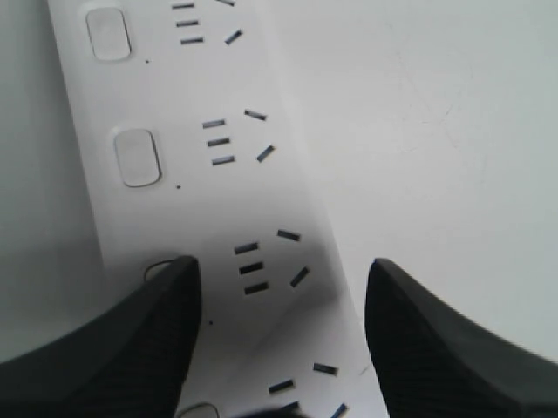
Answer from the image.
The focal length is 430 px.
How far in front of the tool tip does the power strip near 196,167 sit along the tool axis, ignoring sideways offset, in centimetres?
2.6 centimeters

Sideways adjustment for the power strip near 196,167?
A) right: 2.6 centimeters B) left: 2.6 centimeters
B)

